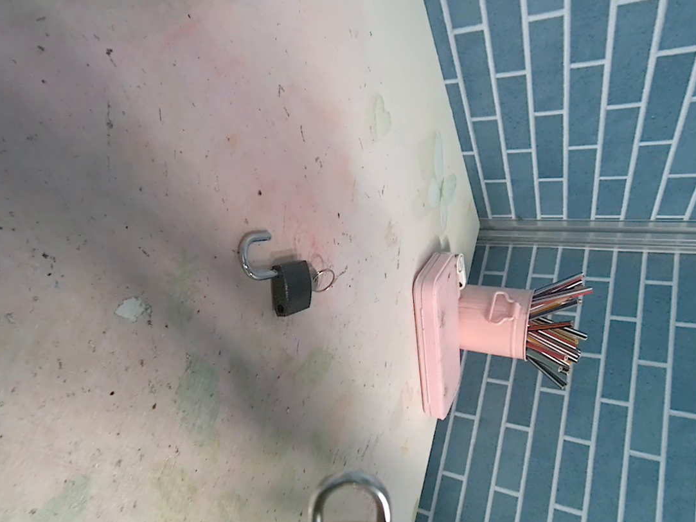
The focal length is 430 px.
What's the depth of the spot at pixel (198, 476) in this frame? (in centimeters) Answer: About 23.5 cm from the camera.
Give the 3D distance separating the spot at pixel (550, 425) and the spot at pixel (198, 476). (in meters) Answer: The distance is about 0.569 m.
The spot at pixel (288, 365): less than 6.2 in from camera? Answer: Nope
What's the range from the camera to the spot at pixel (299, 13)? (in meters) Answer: The spot at pixel (299, 13) sits about 0.305 m away.
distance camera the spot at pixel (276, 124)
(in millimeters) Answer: 287 mm or so.
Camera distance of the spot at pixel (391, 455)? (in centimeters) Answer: That's 48.3 cm.
